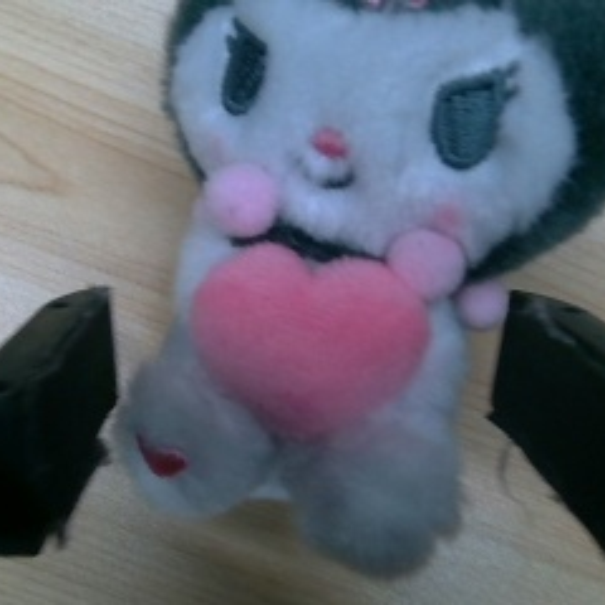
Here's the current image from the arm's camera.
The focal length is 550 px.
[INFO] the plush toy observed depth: 70 millimetres.
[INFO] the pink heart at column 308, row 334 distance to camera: 67 millimetres.
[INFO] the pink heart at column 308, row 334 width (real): 25 millimetres.
